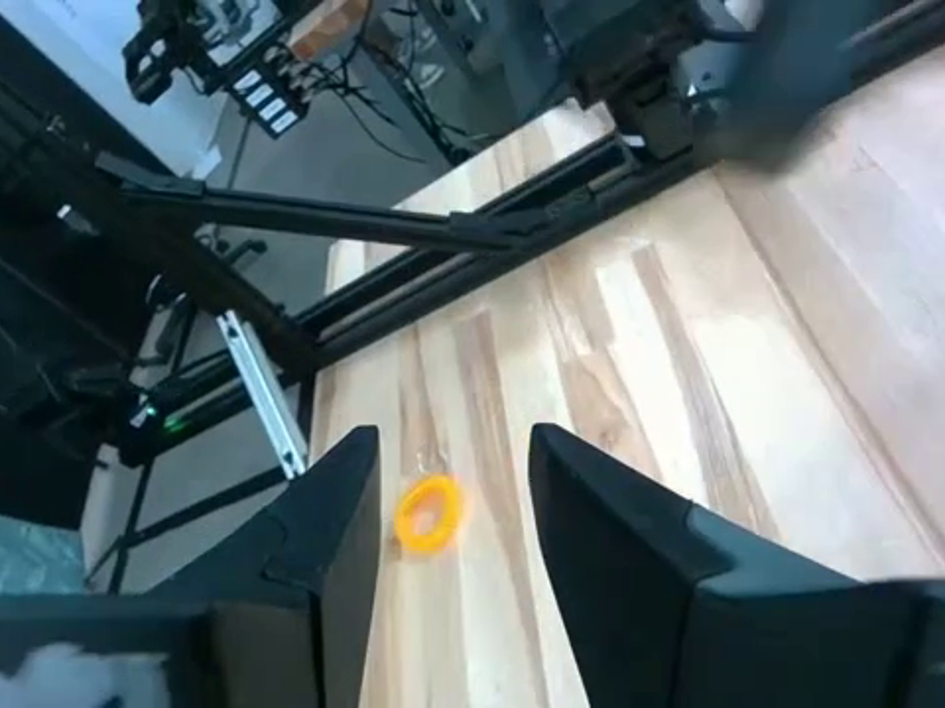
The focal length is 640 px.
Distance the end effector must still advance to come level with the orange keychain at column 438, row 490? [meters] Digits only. 0.279
